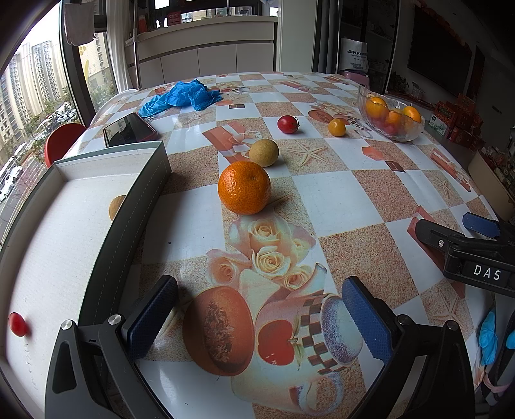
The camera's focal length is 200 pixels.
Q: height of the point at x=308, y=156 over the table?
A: Its height is 0.0 centimeters.
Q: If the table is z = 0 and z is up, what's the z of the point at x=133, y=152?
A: It's 2.8 centimeters up.
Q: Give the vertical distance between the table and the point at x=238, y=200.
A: It's 2.2 centimeters up.
